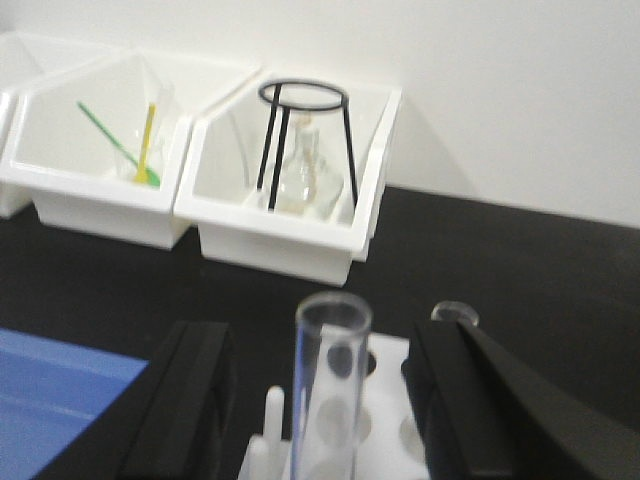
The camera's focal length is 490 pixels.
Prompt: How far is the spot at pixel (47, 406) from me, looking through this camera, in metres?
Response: about 0.291 metres

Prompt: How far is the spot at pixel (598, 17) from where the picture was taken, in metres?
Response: about 0.469 metres

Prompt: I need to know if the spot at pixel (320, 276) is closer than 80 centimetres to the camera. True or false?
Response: true

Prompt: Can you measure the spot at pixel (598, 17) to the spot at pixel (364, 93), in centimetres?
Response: about 22.9 centimetres

